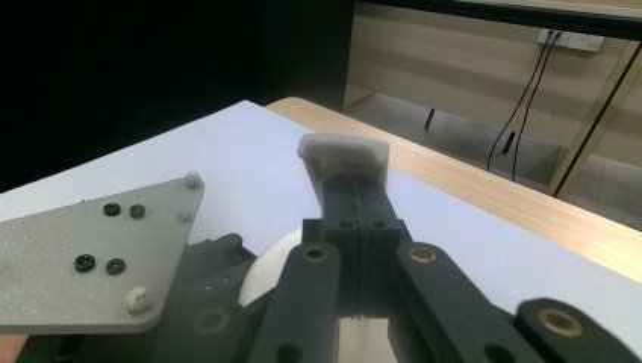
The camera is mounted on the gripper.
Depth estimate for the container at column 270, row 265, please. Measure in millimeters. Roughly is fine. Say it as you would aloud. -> One hundred thirty-five millimetres
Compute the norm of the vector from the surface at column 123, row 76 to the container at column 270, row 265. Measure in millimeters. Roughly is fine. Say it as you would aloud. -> Seven hundred twenty-two millimetres
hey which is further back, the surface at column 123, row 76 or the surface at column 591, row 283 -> The surface at column 123, row 76
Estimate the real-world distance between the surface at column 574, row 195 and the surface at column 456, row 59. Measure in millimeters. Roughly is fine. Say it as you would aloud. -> Seven hundred sixty-three millimetres
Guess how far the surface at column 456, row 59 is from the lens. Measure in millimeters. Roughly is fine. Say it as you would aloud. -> One thousand two hundred ninety-six millimetres
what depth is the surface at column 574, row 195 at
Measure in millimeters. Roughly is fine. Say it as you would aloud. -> One thousand three hundred seventy-three millimetres
